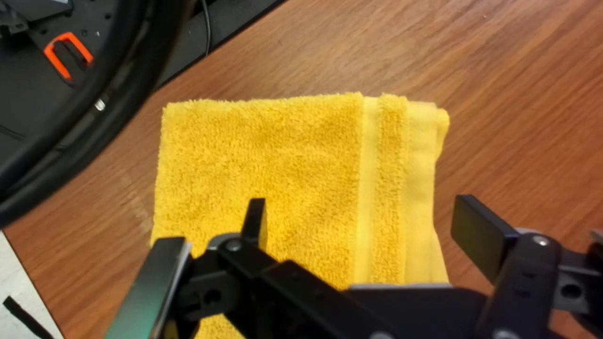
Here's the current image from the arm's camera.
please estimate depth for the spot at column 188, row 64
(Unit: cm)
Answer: 29.7 centimetres.
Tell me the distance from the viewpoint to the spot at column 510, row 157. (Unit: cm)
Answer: 22.7 centimetres.
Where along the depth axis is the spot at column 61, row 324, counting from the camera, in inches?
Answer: 8.4 inches.
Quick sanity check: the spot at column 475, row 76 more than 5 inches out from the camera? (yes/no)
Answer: Yes.
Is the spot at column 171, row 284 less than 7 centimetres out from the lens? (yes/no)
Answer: No.
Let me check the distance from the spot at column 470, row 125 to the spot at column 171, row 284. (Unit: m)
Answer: 0.211 metres.
